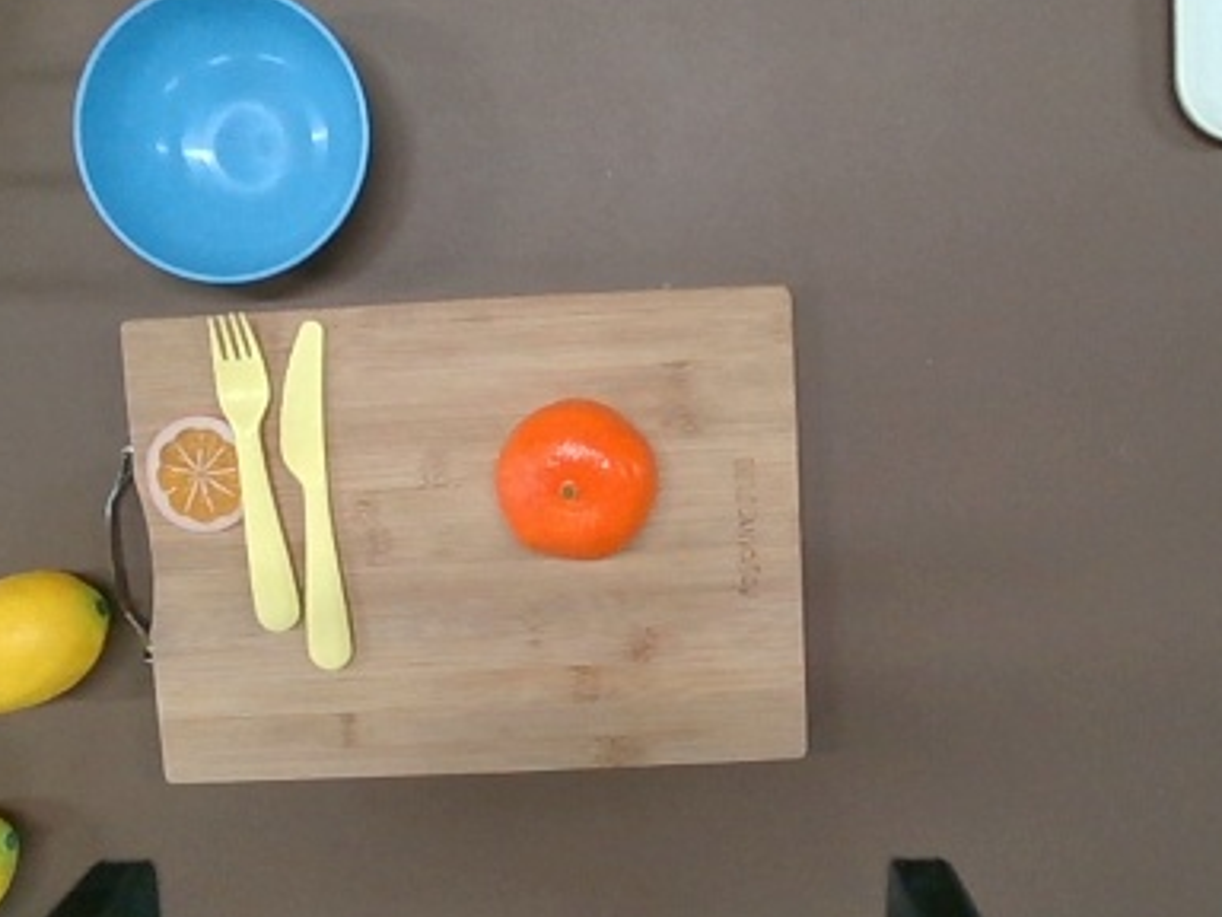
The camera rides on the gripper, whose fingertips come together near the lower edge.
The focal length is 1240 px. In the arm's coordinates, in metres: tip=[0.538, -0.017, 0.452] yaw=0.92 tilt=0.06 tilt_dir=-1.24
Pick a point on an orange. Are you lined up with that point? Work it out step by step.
Orange: pixel (577, 469)
Where the gripper would land: (613, 435)
Offset right in the picture ≈ -0.015 m
Offset up in the picture ≈ -0.014 m
Picture right, in the arm's axes = (cos(yaw), sin(yaw)) = (cos(0.92), sin(0.92)) = (0.606, 0.796)
Picture up, in the arm's axes = (-sin(yaw), cos(yaw)) = (-0.796, 0.606)
Move = offset right × picture right + offset up × picture up = -0.015 × (0.606, 0.796) + (-0.014) × (-0.796, 0.606) = (0.002, -0.020) m
Goal = tip + move = (0.538, -0.017) + (0.002, -0.020) = (0.540, -0.037) m
Distance to move = √(0.002² + (-0.020)²) = 0.02010 m
Lined up (within 0.02 m)? 0.02010 ≥ 0.02, so no
